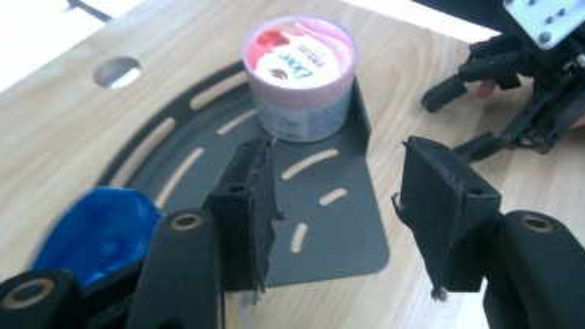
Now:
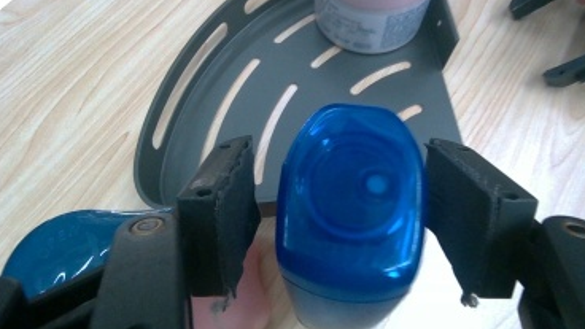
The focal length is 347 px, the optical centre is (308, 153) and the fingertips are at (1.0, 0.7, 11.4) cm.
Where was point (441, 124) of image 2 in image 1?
[363, 205]
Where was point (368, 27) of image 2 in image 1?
[293, 121]
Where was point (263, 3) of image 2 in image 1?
[208, 101]
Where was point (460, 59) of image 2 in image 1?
[382, 146]
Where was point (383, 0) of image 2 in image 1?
[302, 99]
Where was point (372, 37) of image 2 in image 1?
[299, 128]
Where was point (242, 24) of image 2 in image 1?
[189, 118]
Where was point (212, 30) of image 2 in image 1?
[157, 124]
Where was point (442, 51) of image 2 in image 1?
[364, 140]
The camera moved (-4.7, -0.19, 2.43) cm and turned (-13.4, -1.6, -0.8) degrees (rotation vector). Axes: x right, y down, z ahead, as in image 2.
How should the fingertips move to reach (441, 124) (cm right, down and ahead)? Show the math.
Match in image 1: (363, 205)
Lens distortion: small
Without the rotation = (363, 205) rotated by (13.4, 1.6, 0.8) degrees = (372, 124)
Disparity in x = 372 - 441 = -69 px
Pixels from centre = 372 - 308 = 64 px
Depth = (focal length · move right - pixels from centre · move ahead) / disparity = (347 · (-4.7) - 64 · 2.43) / (-69) = (-1630.9 - 155.52) / (-69) = -1786.42 / (-69) = 25.9 cm
Right of the camera = (x - centre x) · depth / focal length = (441 - 308) · 25.9 / 347 = 9.9 cm
Down from the camera = (y - centre y) · depth / focal length = (124 - 153) · 25.9 / 347 = -2.2 cm
From the fingertips = (right, down, depth) - fingertips = (9.9, -2.2, 25.9) - (1.0, 0.7, 11.4) = (8.9, -2.9, 14.5) cm
Between the fingers? no
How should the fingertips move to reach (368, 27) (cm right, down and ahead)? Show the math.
Match in image 1: (293, 121)
Lens distortion: small
Without the rotation = (293, 121) rotated by (13.4, 1.6, 0.8) degrees = (303, 36)
Disparity in x = 303 - 368 = -65 px
Pixels from centre = 303 - 308 = -5 px
Depth = (focal length · move right - pixels from centre · move ahead) / disparity = (347 · (-4.7) - (-5) · 2.43) / (-65) = (-1630.9 - (-12.15)) / (-65) = -1618.75 / (-65) = 24.9 cm
Right of the camera = (x - centre x) · depth / focal length = (368 - 308) · 24.9 / 347 = 4.3 cm
Down from the camera = (y - centre y) · depth / focal length = (27 - 153) · 24.9 / 347 = -9.0 cm
From the fingertips = (right, down, depth) - fingertips = (4.3, -9.0, 24.9) - (1.0, 0.7, 11.4) = (3.3, -9.7, 13.5) cm
Between the fingers? no
